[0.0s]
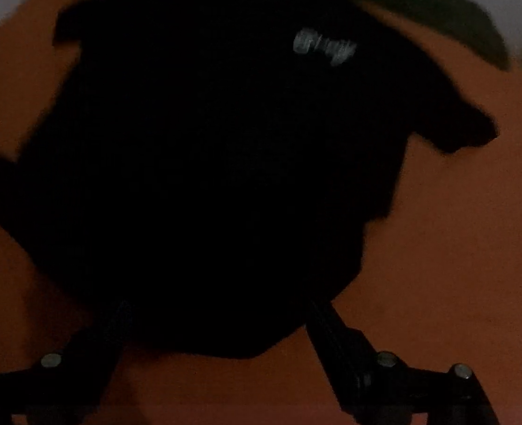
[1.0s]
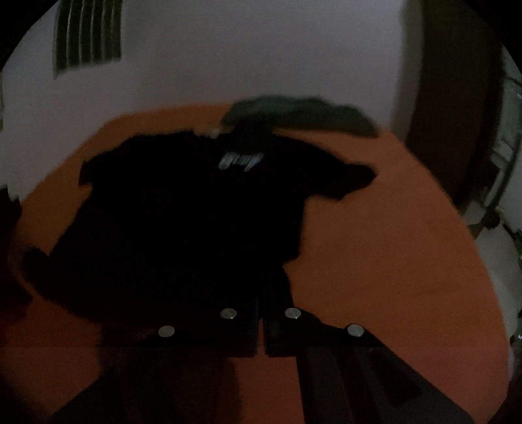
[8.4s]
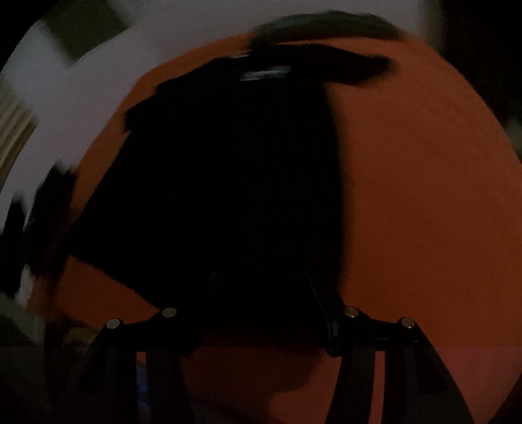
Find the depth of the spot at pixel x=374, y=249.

0.156 metres

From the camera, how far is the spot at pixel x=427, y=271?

0.126 metres

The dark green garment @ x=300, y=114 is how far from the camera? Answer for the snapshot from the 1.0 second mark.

0.570 metres

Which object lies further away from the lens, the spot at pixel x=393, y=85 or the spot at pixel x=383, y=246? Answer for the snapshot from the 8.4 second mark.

the spot at pixel x=393, y=85

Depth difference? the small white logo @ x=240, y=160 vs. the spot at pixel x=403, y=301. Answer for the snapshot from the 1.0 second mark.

0.216 metres

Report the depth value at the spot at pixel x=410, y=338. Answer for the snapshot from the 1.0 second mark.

0.134 metres

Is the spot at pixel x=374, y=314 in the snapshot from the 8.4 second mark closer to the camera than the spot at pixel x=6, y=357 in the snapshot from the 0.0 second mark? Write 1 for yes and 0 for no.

1

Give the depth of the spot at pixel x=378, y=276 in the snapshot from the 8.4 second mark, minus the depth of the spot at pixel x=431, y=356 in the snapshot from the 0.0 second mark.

-0.054 metres

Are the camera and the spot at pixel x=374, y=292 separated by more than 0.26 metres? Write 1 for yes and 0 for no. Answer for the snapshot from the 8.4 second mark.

0

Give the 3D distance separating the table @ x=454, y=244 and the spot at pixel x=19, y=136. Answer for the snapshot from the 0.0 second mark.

0.512 metres

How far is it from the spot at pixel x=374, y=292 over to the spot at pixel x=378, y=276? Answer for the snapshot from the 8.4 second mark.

0.015 metres

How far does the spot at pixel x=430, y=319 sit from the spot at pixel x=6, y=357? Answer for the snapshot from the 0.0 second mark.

0.397 metres

